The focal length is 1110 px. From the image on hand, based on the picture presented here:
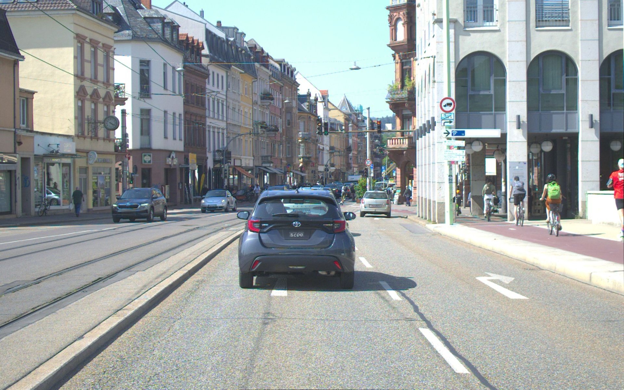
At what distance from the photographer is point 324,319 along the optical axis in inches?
510

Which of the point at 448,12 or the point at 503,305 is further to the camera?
the point at 448,12

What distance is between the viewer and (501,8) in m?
50.3

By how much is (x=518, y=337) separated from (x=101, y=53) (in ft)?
198

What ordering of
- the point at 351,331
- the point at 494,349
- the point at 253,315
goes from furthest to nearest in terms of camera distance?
the point at 253,315, the point at 351,331, the point at 494,349

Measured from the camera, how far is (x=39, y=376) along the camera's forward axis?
836 cm

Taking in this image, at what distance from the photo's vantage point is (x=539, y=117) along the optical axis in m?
44.4

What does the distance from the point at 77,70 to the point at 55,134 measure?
246 inches

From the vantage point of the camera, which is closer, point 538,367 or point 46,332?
point 538,367

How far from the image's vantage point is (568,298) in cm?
1589

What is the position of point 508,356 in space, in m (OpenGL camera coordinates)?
(1.84, -1.52, -10.32)

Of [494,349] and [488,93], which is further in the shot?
[488,93]

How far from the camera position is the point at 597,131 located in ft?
145

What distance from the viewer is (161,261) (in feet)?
71.4

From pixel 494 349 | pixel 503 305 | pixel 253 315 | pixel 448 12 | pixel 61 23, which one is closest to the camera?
pixel 494 349

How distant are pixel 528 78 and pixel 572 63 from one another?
1892 mm

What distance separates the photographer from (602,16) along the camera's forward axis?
44006mm

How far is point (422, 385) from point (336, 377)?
2.44ft

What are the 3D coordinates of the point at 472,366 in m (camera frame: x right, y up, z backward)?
(1.40, -1.51, -9.60)

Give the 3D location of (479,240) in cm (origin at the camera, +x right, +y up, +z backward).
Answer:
(466, -137, -3060)

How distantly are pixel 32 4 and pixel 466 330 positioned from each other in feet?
192

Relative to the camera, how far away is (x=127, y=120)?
68431 millimetres

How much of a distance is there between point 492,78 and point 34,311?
3369 centimetres
